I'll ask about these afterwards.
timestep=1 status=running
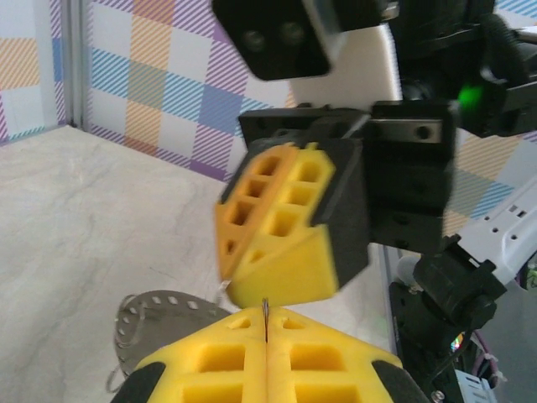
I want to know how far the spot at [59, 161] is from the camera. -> 59.0 centimetres
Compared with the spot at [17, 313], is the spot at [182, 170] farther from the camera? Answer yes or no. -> yes
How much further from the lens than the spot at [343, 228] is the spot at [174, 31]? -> 54.4 centimetres
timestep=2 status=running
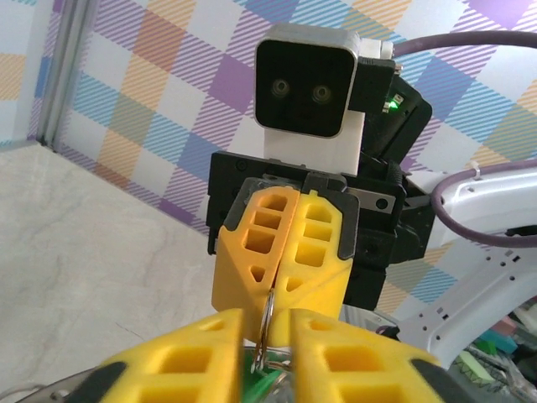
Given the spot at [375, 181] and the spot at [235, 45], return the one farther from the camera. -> the spot at [235, 45]
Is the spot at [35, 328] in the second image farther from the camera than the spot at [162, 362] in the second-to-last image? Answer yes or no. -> yes
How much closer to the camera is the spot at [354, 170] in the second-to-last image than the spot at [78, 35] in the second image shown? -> 54.1 centimetres
